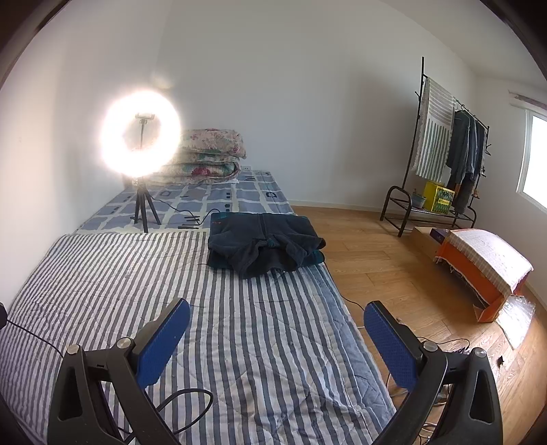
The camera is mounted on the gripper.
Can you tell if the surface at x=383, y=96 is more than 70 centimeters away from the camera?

yes

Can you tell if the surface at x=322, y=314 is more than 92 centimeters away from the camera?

no

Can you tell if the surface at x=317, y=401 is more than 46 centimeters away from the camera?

no

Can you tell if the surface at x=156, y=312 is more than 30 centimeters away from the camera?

yes

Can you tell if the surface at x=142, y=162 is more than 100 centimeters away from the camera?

no

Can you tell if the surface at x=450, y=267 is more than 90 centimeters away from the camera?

yes

